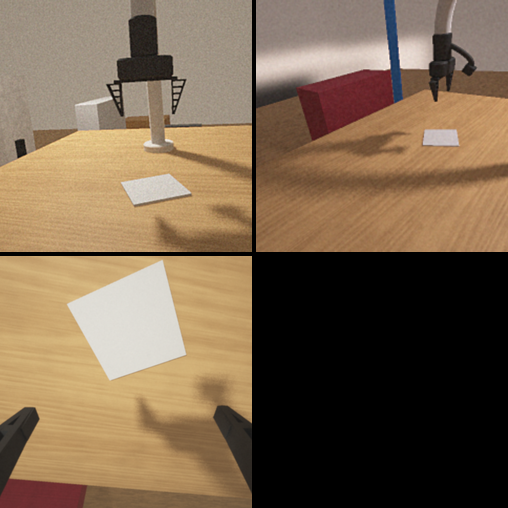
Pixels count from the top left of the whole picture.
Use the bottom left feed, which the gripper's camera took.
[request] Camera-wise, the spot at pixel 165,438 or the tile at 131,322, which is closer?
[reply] The tile at 131,322
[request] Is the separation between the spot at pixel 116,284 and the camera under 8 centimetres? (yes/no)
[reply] No
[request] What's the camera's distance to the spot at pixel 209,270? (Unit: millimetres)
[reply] 180 millimetres
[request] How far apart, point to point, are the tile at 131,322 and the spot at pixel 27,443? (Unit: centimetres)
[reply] 30.3 centimetres
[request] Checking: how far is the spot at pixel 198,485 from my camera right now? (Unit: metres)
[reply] 0.427 metres
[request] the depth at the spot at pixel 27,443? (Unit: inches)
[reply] 13.8 inches
